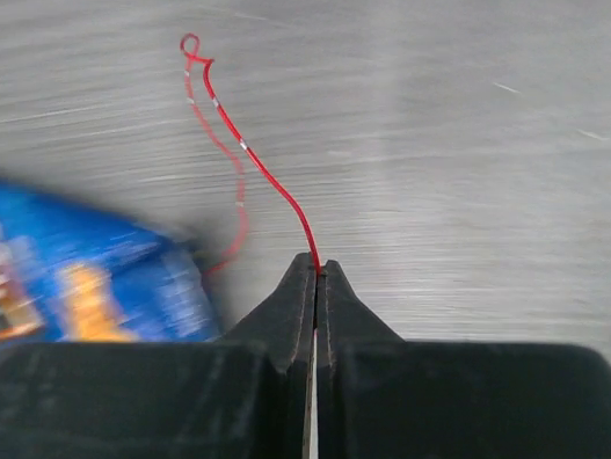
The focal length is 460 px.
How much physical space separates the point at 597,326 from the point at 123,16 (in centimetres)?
33.3

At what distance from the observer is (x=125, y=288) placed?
0.981 feet

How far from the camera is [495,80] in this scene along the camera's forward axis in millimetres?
224

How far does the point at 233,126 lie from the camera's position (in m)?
0.28

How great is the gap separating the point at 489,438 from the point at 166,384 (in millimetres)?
23

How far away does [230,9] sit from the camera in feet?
0.82

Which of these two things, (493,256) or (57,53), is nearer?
(493,256)

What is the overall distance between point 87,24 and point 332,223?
19.4 centimetres

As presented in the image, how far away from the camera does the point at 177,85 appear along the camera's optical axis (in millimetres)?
275

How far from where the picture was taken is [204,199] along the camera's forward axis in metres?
0.30

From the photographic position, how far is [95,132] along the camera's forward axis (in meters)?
0.30

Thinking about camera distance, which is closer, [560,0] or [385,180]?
[560,0]

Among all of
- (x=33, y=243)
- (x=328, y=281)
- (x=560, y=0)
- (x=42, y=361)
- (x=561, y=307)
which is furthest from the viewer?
(x=33, y=243)

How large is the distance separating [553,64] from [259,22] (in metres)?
0.15

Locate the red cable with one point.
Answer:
(266, 173)

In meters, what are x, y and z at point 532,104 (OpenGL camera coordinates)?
(0.116, 0.063, -0.223)

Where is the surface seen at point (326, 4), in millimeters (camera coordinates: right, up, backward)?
(11, 119, -234)

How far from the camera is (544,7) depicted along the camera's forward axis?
0.21m
